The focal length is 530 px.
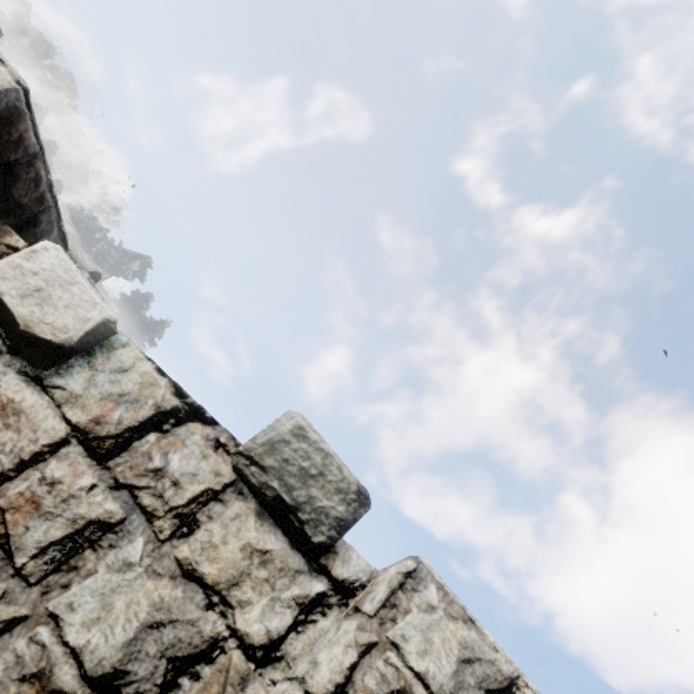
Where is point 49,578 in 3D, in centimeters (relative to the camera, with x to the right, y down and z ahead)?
(-120, 95, 218)

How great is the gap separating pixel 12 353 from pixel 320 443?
1481 millimetres

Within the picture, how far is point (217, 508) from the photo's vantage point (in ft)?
8.14

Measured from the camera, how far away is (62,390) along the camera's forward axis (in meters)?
2.59

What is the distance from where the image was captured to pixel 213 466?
8.46 feet

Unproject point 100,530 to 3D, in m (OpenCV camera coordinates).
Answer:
(-1.05, 0.80, 2.32)

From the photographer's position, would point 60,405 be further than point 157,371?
No

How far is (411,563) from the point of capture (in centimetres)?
219

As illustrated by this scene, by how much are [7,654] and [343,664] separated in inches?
49.8

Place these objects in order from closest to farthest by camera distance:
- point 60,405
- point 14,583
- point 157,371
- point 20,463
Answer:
1. point 14,583
2. point 20,463
3. point 60,405
4. point 157,371

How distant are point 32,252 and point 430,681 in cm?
272

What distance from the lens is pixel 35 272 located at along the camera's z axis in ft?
9.18

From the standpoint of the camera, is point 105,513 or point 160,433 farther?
point 160,433

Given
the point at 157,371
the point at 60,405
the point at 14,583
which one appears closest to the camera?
the point at 14,583

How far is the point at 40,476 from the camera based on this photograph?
2.38 meters

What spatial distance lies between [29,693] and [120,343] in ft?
5.03

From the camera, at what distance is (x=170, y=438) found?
260cm

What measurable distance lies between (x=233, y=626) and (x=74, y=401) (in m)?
1.26

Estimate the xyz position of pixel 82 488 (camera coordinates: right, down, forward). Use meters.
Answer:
(-1.15, 0.63, 2.39)

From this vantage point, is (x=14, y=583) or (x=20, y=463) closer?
(x=14, y=583)

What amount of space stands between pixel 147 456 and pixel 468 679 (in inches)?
67.6

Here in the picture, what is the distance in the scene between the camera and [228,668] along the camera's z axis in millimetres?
2152

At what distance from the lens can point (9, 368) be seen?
2.59 m
